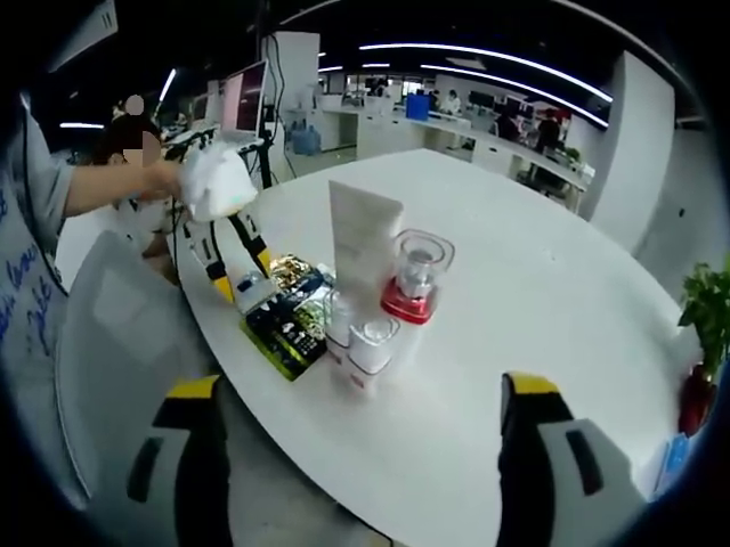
lens-to-spot at (469, 405) distance (millimetres):
215
depth separation the spot at (394, 390) to the spot at (300, 73) (millimetres):
2702
the spot at (435, 86) depth from viewpoint (millimetres):
3691
the spot at (379, 435)/the spot at (324, 124) closer to camera:
spot at (379, 435)
distance the spot at (300, 73) to the spot at (435, 86) (millimetres):
2706
the spot at (469, 405) ↔ the spot at (379, 435) distance (millimetres):
103
camera depth of the spot at (278, 437) (millimetres):
184
